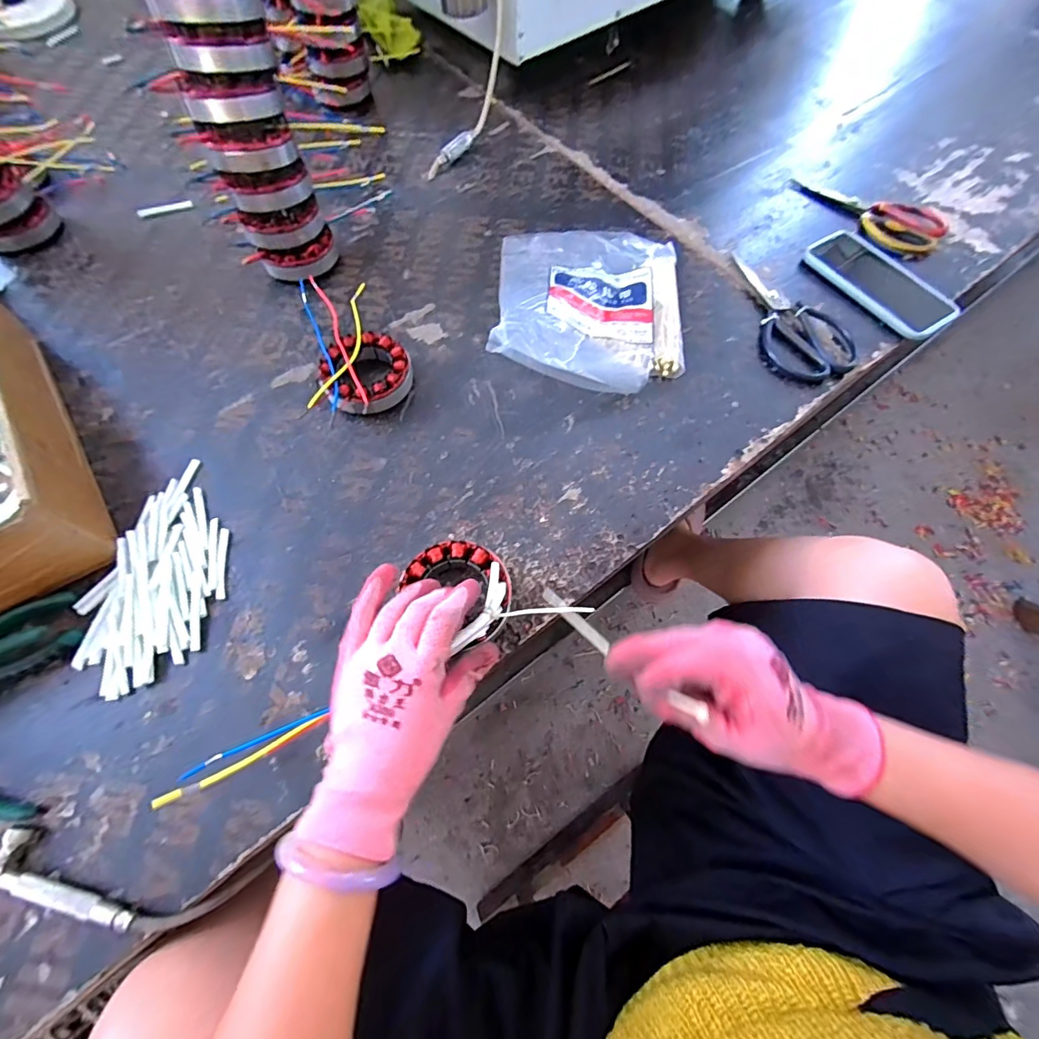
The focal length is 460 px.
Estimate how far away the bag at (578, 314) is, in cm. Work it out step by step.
Opposite edges: (487, 340), (683, 338)
Real size ≈ 21.2 cm
Size in the image = √((683 - 487)² + (340 - 338)²) = 196 px
Depth = focal length · real size / size in the image = 460 · 21.2 / 196 = 49.8 cm
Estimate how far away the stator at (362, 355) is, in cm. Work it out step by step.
Opposite edges: (363, 282), (363, 415)
Real size ≈ 13.9 cm
Size in the image = 415 - 282 = 133 px
Depth = focal length · real size / size in the image = 460 · 13.9 / 133 = 48.1 cm
